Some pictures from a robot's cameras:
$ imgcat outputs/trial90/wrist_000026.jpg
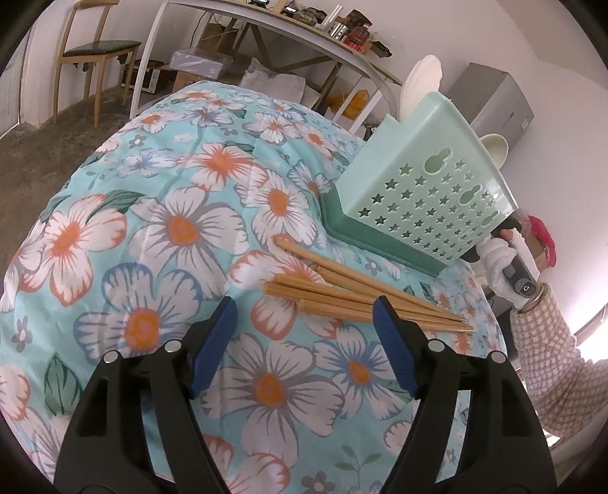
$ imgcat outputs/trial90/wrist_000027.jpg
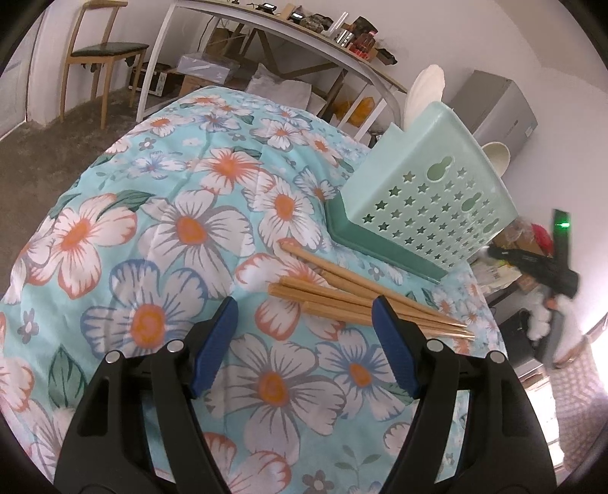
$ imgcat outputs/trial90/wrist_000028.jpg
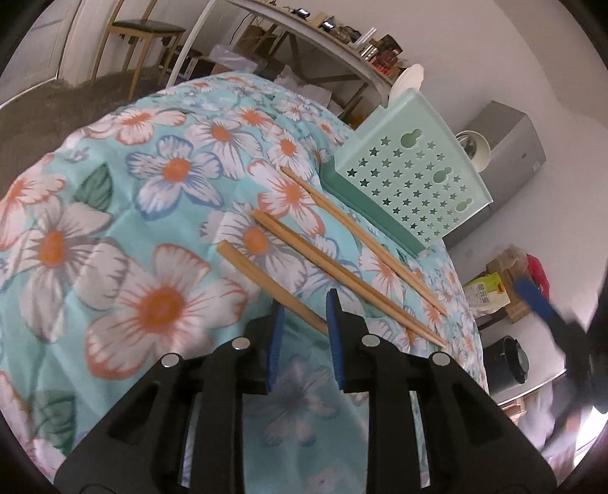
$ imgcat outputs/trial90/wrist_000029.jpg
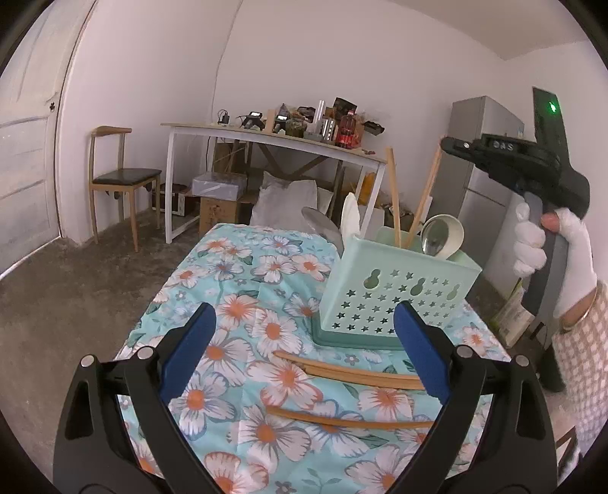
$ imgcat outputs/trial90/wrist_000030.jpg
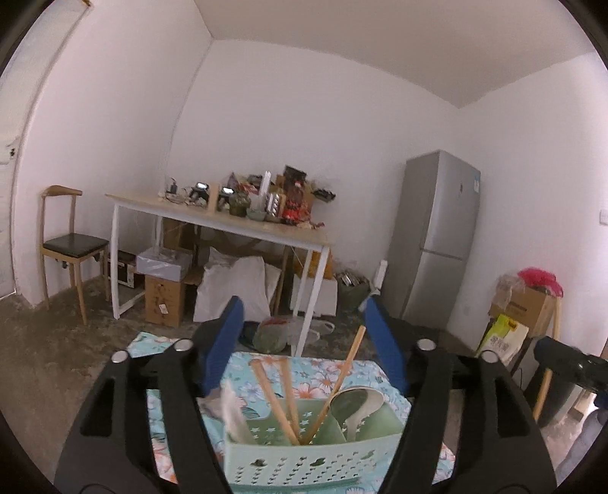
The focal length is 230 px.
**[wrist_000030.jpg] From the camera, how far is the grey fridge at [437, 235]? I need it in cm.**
Roughly 174.4 cm.

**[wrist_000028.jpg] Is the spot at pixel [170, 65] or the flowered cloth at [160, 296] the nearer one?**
The flowered cloth at [160, 296].

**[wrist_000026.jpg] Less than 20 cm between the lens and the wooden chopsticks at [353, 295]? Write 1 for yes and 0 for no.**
1

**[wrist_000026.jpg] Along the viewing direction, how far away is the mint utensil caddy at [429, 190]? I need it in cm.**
Roughly 16.5 cm.

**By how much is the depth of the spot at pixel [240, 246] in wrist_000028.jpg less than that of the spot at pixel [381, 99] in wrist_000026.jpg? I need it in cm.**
166.3 cm.

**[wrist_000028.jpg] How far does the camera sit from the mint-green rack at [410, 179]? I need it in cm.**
Roughly 22.7 cm.

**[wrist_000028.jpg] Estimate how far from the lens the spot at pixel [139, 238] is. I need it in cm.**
Roughly 8.8 cm.

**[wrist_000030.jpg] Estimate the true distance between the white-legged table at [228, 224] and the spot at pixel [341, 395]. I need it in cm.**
Roughly 88.4 cm.

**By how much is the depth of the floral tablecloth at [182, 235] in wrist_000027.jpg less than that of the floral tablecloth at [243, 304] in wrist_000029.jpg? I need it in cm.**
16.5 cm.

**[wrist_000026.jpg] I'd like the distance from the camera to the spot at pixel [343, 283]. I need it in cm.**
Roughly 15.6 cm.

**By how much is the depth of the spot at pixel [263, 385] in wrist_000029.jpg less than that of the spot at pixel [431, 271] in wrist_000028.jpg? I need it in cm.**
11.9 cm.

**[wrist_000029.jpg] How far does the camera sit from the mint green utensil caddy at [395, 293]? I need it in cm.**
Roughly 23.4 cm.

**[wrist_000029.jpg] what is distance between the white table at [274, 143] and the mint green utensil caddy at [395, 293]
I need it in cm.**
Roughly 95.5 cm.

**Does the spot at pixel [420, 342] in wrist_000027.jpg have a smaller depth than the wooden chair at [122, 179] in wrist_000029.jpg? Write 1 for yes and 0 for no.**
1

